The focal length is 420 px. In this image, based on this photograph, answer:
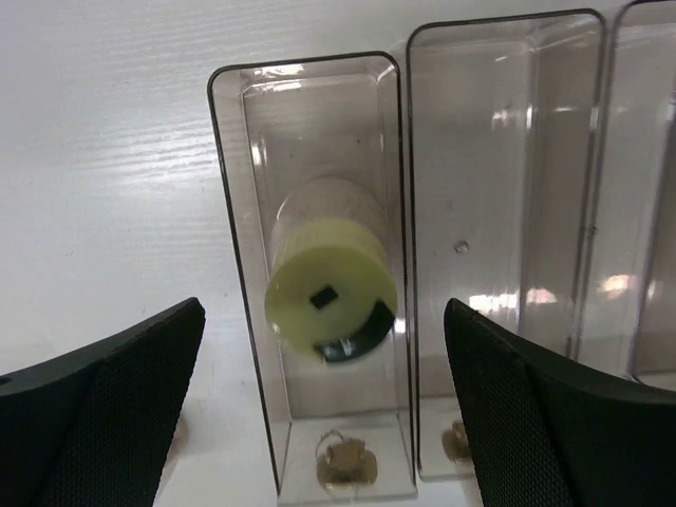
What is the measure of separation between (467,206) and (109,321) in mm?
235

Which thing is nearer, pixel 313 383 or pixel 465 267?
pixel 465 267

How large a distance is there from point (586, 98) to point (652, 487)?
231mm

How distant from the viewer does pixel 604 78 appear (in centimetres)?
22.3

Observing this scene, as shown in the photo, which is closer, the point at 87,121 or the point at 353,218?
the point at 353,218

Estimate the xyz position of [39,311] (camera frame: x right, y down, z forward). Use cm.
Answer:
(-18.9, 3.4, 26.0)

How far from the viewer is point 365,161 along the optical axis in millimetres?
235

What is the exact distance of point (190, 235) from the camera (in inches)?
9.70

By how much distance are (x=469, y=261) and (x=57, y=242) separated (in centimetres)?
25.0

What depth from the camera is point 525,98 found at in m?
0.23

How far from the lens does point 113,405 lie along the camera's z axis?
0.09 m

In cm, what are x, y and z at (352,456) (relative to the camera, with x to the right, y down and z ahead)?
(0.9, 12.6, 26.1)

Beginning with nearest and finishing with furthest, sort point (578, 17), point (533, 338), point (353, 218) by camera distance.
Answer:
point (353, 218) < point (578, 17) < point (533, 338)

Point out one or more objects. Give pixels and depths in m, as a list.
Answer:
- small brass-coloured clasp [343, 465]: 0.257 m
- yellow-green-capped jar [330, 290]: 0.142 m

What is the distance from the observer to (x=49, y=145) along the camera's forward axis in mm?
228

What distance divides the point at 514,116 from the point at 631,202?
91 mm

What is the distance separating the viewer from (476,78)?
0.727ft

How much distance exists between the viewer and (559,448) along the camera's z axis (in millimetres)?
67
